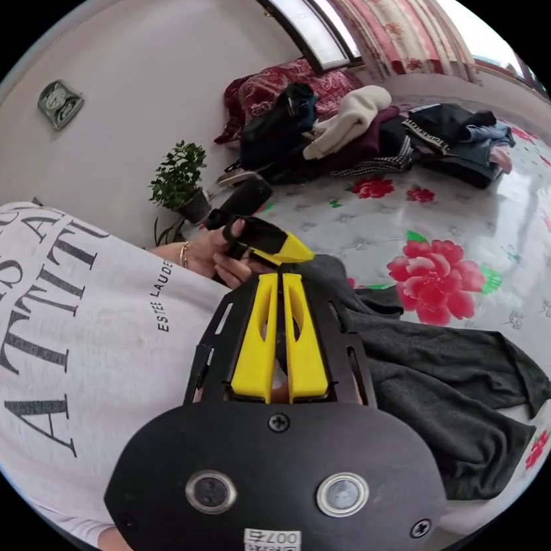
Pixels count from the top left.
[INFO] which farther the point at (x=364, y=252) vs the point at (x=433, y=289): The point at (x=364, y=252).
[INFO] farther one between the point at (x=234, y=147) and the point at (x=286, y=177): The point at (x=234, y=147).
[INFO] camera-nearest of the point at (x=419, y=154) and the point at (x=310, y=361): The point at (x=310, y=361).
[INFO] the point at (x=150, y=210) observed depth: 1.12 metres.
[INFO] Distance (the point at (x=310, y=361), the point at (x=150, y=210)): 1.49 metres.
